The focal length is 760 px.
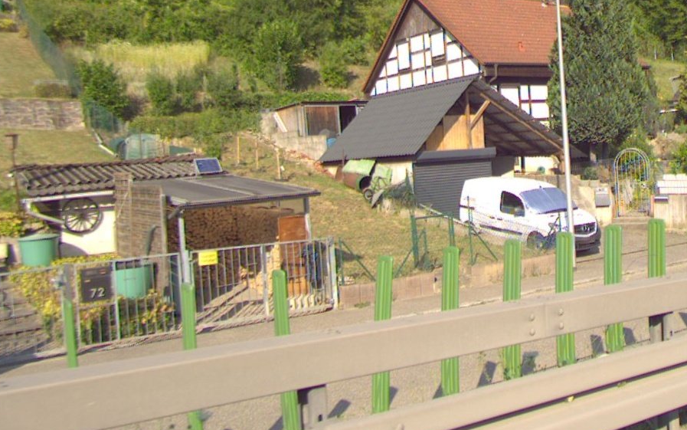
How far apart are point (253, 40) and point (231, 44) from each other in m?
4.76

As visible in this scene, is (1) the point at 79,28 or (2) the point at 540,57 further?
(1) the point at 79,28

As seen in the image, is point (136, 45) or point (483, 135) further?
point (136, 45)

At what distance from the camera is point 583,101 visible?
75.6 feet

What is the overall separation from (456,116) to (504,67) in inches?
343

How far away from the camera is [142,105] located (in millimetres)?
32300

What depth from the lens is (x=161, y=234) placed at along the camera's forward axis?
44.7ft

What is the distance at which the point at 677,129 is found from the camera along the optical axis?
37.7 m

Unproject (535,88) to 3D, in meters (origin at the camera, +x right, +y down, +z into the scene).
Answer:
(8.34, -5.26, 32.10)

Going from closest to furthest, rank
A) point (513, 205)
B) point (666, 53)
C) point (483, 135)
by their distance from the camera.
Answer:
point (513, 205) → point (483, 135) → point (666, 53)

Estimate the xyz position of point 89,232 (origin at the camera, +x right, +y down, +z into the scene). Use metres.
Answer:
(-5.05, 0.30, 16.80)

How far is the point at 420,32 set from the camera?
34.5 meters

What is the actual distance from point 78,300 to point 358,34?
38752mm

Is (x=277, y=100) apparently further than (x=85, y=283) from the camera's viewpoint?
Yes

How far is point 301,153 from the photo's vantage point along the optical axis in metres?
28.5

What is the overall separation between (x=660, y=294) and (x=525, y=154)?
1446cm

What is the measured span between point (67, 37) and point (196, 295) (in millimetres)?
28401

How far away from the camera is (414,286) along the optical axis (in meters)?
14.7

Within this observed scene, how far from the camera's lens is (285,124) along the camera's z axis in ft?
101

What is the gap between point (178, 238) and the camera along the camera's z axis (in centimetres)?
1607

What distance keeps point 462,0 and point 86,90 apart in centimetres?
1621

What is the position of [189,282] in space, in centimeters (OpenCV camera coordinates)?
(-264, 112, 1432)

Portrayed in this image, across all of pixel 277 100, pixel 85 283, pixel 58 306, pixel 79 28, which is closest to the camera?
pixel 85 283
